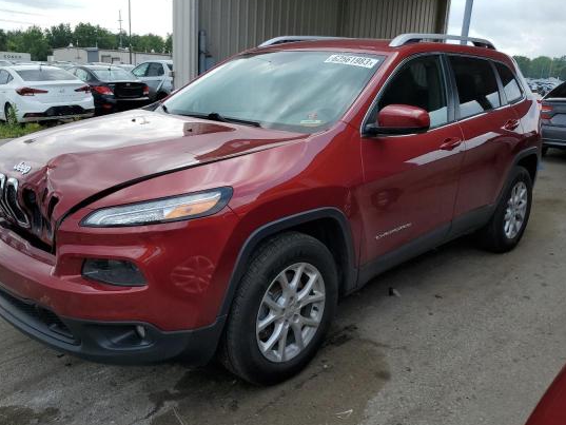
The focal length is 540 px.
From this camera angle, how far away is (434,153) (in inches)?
140

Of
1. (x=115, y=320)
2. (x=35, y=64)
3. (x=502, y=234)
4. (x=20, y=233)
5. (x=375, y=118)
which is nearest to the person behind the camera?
(x=115, y=320)

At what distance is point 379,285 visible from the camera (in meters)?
4.13

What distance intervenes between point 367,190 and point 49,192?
5.39 ft

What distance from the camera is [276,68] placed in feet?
12.0

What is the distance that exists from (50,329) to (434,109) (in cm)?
277

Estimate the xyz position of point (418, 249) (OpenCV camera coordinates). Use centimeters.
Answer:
(92, 25, 367)

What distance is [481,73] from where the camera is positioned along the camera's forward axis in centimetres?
434

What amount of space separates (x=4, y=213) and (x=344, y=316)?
84.7 inches

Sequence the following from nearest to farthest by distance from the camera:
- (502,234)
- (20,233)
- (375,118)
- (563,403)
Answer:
(563,403)
(20,233)
(375,118)
(502,234)

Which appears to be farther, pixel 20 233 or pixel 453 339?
pixel 453 339

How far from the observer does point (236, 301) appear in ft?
7.99

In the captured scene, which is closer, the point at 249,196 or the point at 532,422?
the point at 532,422

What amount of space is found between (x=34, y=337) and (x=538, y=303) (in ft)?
11.0

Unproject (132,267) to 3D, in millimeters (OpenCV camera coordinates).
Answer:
(-616, 224, 2183)

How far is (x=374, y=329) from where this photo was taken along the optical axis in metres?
3.45

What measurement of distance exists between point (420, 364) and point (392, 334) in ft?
1.14

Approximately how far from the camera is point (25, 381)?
278cm

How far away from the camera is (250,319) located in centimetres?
247

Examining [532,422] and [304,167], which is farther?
[304,167]

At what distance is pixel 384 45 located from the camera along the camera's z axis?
3.56 meters

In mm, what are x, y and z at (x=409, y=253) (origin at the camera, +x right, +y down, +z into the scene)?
(833, 271, 3580)

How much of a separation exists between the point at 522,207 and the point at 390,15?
12.9 meters
